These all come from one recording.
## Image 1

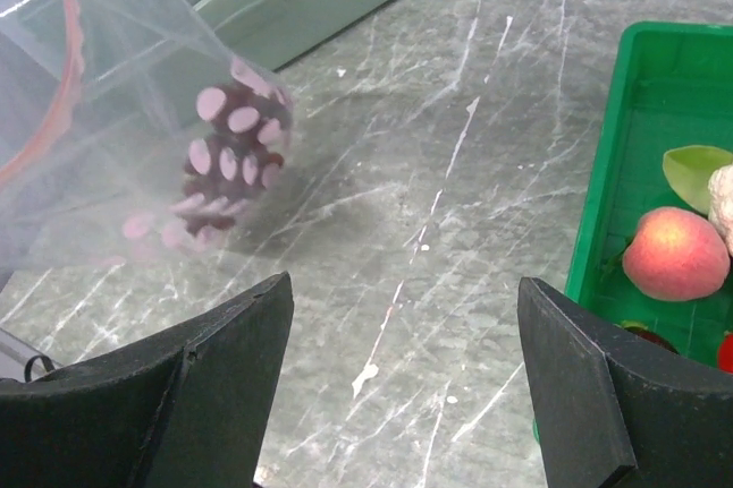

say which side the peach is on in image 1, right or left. Right.
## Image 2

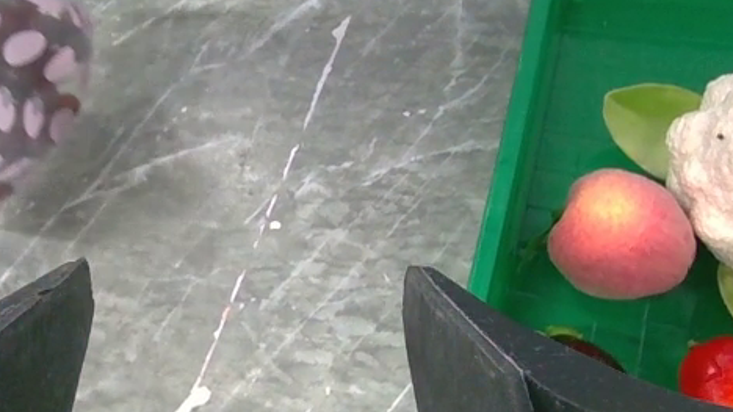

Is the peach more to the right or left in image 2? Right.
